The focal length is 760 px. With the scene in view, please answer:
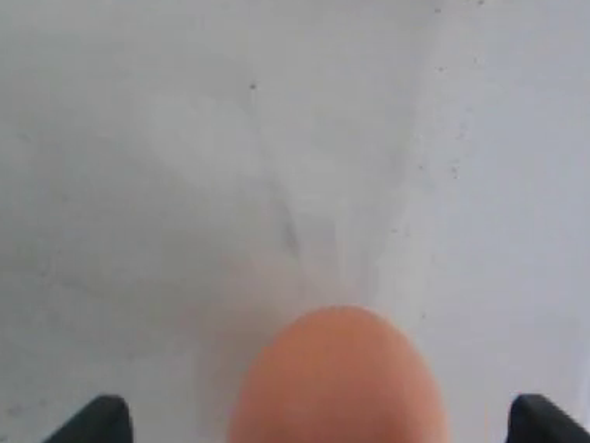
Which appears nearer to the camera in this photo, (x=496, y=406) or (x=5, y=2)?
(x=5, y=2)

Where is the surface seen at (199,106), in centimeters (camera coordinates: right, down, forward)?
(-2.0, -2.4, 16.0)

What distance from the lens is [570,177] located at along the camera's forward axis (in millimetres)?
181

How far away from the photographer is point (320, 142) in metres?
0.167

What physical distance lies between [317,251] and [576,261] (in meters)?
0.066

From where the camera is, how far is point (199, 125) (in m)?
0.161

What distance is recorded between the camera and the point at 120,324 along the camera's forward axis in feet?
0.540

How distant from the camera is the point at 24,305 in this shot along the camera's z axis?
0.524ft

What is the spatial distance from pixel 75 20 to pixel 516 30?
0.094m

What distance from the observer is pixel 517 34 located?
6.77 inches

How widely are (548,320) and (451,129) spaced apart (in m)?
0.055

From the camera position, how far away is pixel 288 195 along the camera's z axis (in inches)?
6.59

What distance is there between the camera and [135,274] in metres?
0.164

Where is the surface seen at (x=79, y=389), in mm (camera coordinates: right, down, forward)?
(-46, 36, 165)

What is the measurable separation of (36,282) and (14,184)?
20 millimetres

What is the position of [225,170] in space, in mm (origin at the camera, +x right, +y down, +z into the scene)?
(-15, -11, 164)

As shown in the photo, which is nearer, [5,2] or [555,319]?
[5,2]

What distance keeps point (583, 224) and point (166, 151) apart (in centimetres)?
10.0

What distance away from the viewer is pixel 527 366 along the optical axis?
0.615 ft

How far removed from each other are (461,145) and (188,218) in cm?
6.4
